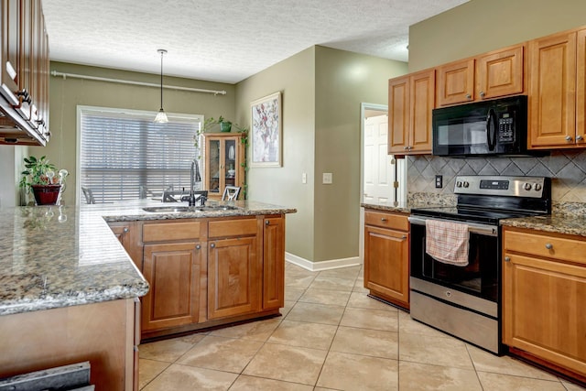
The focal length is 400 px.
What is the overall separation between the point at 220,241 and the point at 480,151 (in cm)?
193

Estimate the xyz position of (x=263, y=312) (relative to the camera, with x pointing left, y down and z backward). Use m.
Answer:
(0.23, 0.89, -3.05)

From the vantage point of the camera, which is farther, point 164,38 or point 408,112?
point 164,38

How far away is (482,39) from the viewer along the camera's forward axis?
3.26m

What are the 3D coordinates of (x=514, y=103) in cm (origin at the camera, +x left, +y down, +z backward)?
(-144, -60, -262)

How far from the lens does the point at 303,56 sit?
4812 mm

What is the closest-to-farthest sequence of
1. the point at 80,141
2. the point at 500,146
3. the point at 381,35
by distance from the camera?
the point at 500,146, the point at 381,35, the point at 80,141

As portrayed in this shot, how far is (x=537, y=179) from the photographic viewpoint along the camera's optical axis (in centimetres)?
275

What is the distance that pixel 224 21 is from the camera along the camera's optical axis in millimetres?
3895

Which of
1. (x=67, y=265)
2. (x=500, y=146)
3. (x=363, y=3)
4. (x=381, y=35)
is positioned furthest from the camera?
(x=381, y=35)

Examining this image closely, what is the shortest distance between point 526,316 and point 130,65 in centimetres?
537

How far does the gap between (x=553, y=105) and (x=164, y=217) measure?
2528mm

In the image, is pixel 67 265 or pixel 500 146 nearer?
pixel 67 265

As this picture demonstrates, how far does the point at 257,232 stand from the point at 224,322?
0.69 meters

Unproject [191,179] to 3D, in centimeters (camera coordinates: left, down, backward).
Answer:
(82, -13, -325)

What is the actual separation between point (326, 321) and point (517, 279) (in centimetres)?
136

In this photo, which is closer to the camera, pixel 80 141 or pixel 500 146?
pixel 500 146

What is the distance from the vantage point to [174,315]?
2.67 metres

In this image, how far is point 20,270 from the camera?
3.61 ft

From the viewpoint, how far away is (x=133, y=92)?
5785mm

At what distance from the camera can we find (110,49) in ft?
15.7

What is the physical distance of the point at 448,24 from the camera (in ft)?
11.7

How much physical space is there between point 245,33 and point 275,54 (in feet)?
2.65
